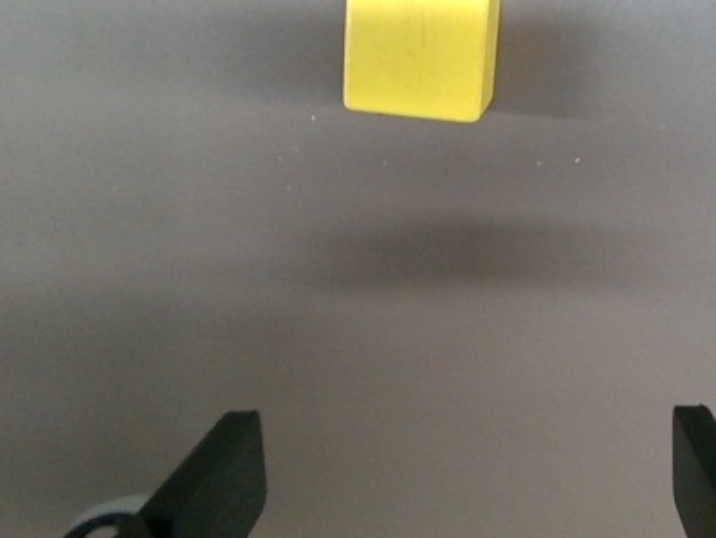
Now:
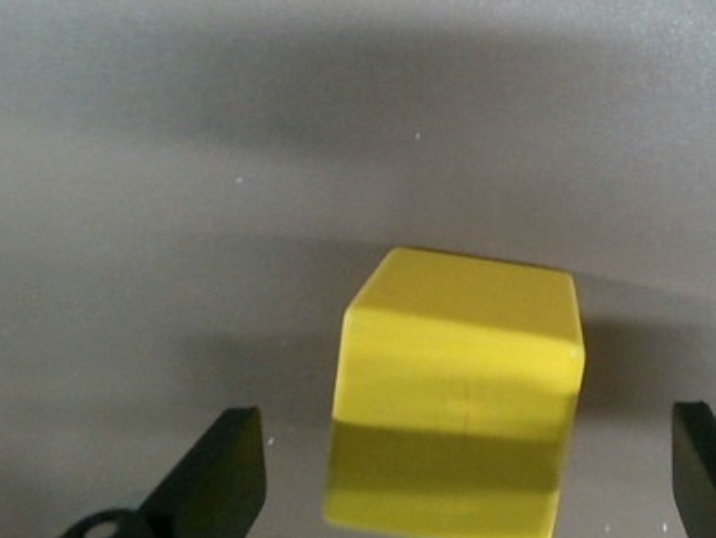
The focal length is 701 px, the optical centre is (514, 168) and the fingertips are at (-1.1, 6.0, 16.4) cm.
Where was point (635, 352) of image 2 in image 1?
[553, 47]
